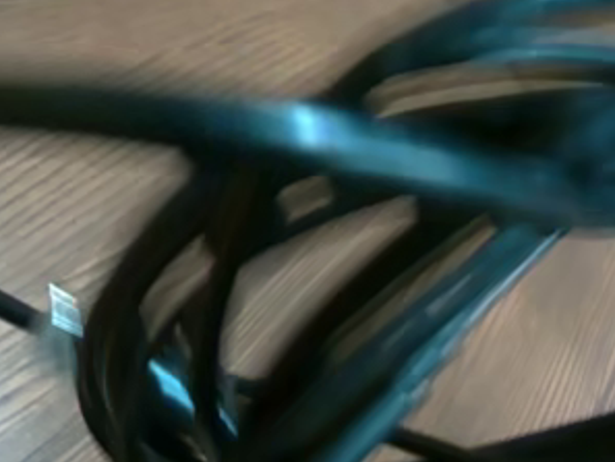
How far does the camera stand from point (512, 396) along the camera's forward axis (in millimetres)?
611

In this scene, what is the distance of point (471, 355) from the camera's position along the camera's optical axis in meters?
0.605

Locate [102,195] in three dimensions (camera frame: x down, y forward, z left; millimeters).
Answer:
(-25, 454, 142)

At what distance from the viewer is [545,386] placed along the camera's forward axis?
647mm

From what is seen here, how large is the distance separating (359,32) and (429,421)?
1.427 feet

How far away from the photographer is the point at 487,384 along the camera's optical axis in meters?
0.600

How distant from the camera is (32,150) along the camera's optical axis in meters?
0.439

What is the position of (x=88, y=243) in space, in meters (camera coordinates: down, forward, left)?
(0.008, 0.429, 0.145)

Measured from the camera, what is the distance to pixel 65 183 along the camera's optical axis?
441 mm

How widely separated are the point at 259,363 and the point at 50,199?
0.180 meters

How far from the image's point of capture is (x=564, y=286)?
754 mm

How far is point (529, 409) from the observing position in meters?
0.615

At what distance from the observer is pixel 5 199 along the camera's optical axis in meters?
0.408

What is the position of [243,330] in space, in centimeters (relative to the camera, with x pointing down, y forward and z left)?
(7.0, 46.9, 4.6)

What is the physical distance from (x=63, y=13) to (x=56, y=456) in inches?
13.61
